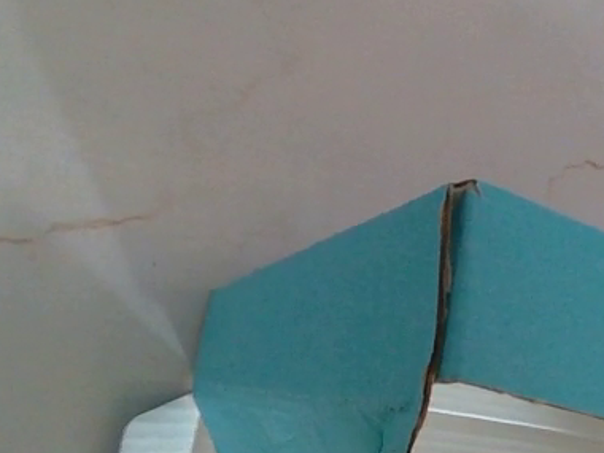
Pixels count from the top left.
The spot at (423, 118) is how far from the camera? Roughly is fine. 23 cm
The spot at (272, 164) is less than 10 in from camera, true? yes
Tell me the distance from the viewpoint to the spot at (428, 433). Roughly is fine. 22 cm
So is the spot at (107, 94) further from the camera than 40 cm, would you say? no
